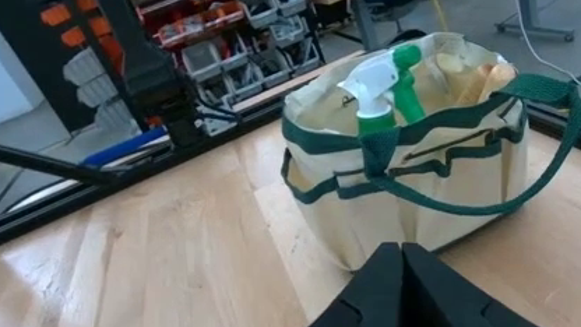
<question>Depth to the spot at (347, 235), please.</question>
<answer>333 mm</answer>
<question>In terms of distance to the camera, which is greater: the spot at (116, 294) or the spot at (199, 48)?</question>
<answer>The spot at (199, 48)</answer>
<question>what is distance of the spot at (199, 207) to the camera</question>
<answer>607 mm</answer>
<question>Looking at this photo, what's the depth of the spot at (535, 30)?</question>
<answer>2895 mm</answer>
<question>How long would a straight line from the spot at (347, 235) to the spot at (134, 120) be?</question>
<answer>2742 mm</answer>
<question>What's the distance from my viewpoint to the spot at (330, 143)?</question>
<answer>296 mm</answer>
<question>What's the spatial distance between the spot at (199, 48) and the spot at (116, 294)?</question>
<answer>1957 mm</answer>
